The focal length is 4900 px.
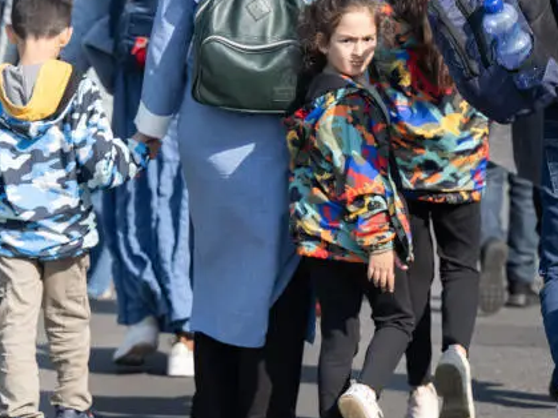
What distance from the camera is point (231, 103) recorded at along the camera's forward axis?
44.4ft

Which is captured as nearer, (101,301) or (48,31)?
(48,31)

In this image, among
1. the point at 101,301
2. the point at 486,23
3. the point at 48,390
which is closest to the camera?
the point at 486,23

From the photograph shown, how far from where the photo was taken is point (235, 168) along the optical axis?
1370cm

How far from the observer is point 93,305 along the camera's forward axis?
19.6 m

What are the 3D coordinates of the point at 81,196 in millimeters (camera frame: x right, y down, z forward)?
(-557, -36, 13854)

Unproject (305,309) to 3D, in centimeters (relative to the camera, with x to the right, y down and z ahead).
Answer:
(8, 29, 1403)

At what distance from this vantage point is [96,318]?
18.9 metres

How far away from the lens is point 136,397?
15.9 m

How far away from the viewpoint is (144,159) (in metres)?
14.1

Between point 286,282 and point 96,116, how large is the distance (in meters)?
0.72

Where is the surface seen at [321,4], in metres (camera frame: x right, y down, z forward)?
(0.12, -0.56, 13.32)

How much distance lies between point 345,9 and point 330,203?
1.77ft

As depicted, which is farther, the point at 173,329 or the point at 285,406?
the point at 173,329

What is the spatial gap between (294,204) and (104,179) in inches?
22.1

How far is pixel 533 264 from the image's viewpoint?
1917cm

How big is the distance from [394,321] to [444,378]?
0.35 metres

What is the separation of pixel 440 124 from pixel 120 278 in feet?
10.2

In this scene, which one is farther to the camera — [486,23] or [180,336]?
[180,336]

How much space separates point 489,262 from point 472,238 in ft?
10.1

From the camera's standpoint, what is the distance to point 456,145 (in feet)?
46.1

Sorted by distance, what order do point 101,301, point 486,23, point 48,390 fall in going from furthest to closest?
point 101,301, point 48,390, point 486,23

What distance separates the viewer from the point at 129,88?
55.5 ft
